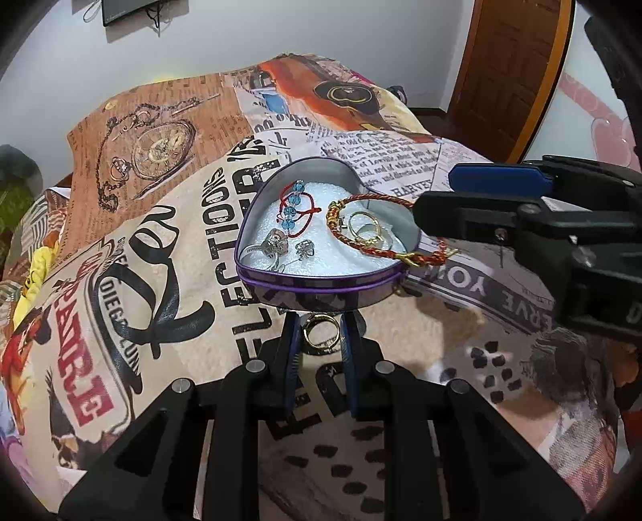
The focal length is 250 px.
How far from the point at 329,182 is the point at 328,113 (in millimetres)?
383

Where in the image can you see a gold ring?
(319, 326)

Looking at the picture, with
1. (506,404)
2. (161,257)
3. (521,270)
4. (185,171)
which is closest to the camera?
(506,404)

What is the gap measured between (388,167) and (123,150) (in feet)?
1.418

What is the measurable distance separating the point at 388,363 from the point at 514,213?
0.066 m

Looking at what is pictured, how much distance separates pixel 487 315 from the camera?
122mm

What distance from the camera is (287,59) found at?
51.0 cm

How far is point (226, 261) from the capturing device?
14.3cm

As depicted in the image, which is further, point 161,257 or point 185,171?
point 185,171

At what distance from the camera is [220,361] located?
10.3 cm

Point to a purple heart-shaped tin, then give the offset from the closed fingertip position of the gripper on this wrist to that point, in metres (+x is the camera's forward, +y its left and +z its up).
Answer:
(321, 286), offset (-0.018, 0.000, 0.022)

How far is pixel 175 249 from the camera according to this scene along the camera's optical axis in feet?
0.503

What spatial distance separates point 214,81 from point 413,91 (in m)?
1.630

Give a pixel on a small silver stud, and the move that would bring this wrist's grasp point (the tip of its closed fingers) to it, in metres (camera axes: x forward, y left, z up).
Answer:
[305, 247], offset (-0.003, 0.008, 0.041)

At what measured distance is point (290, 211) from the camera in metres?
0.146

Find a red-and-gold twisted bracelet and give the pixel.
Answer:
[363,224]

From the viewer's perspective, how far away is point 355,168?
7.87 inches

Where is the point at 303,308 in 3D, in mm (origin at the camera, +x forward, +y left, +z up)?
(128, 9, -27)

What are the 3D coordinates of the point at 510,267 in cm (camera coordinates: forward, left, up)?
(14.4, -14.1, -0.7)

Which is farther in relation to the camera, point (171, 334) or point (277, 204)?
point (277, 204)

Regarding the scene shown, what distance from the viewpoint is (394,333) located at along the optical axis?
0.407 feet

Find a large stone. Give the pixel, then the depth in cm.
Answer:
[269,245], 12.3 cm
